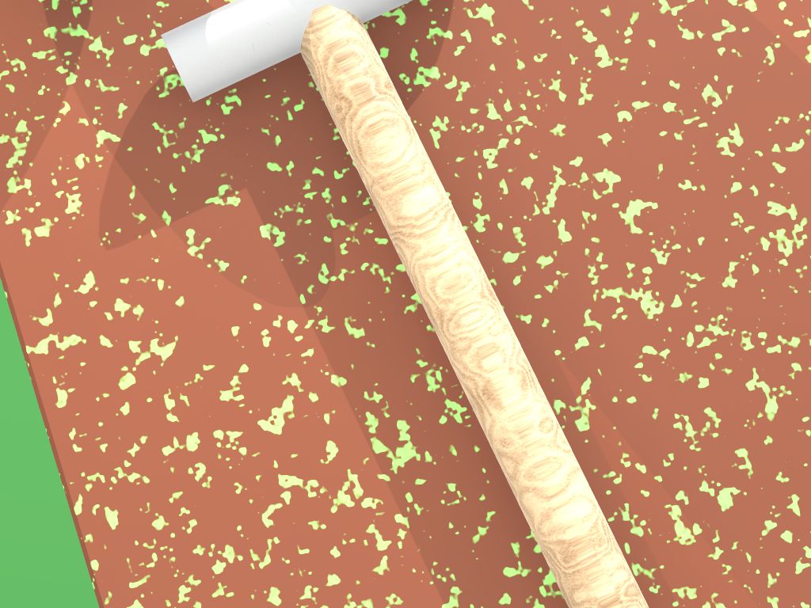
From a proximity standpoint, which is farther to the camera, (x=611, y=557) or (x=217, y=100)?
(x=217, y=100)

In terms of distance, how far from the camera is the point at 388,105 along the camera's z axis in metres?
0.643

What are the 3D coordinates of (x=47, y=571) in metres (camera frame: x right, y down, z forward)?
(-0.303, 0.228, 1.551)

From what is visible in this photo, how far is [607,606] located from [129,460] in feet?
0.579

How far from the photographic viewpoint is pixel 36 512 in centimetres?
155.7

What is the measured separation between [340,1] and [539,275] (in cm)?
12.1

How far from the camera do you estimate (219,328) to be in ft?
2.157

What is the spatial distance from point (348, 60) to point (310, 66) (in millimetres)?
16

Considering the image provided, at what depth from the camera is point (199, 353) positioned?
65.6cm

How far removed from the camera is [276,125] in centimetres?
66.6

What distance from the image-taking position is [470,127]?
0.666 metres

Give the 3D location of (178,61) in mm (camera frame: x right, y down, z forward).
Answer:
(-80, -85, 642)

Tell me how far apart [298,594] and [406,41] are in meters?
0.204

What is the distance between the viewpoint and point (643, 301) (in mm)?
658

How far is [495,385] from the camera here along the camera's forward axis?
24.76 inches

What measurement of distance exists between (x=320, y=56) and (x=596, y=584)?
0.208 meters

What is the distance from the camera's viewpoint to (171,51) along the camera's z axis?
64.3 cm

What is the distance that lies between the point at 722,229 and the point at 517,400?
0.103 metres

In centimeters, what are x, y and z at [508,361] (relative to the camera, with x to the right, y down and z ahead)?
(3.6, 2.0, 63.1)
